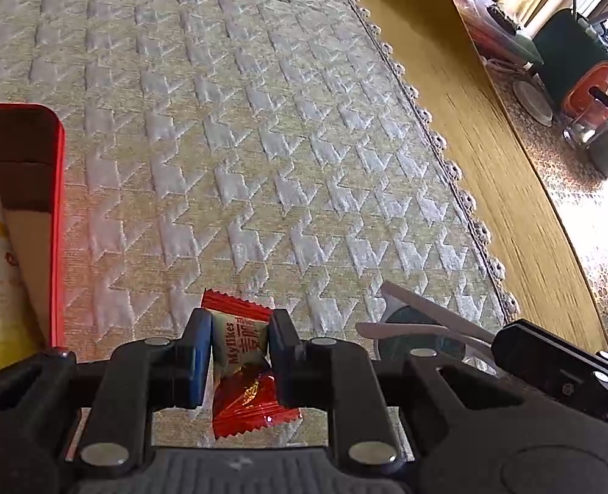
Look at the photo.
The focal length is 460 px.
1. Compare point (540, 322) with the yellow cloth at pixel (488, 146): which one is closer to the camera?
Point (540, 322).
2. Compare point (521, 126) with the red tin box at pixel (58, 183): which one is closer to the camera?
The red tin box at pixel (58, 183).
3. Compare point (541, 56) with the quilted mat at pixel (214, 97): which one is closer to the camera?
The quilted mat at pixel (214, 97).
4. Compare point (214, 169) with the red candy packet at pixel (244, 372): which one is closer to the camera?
The red candy packet at pixel (244, 372).
